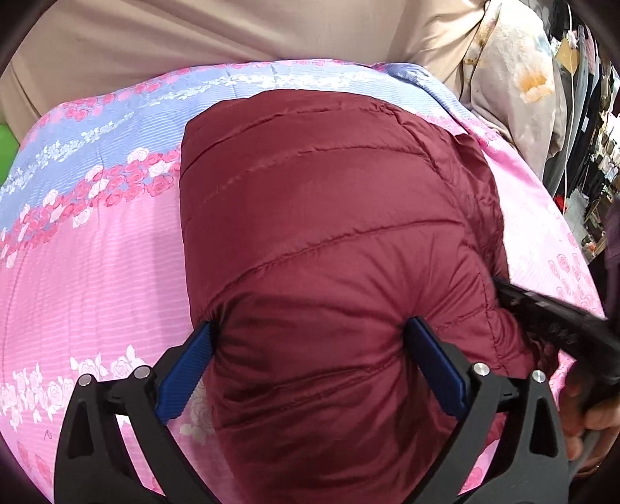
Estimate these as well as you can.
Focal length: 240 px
> What's the z-distance of the point at x=264, y=350 from the camera? (Unit: meters) Tell me briefly.
Roughly 0.092 meters from the viewpoint.
> Does the point at x=134, y=152 sit beyond the 0.6 meters mark from the camera? (Y/N)
N
> Which object, the point at x=429, y=228 or the point at x=290, y=383, has more distance to the camera? Answer in a sentence.
The point at x=429, y=228, it's more distant.
> Depth check: which is nearer the camera, the point at x=286, y=164 or the point at x=358, y=84? Tell me briefly.
Closer: the point at x=286, y=164
> distance camera the point at x=257, y=235
(Unit: meters) Tell me briefly.
0.107 meters from the camera.
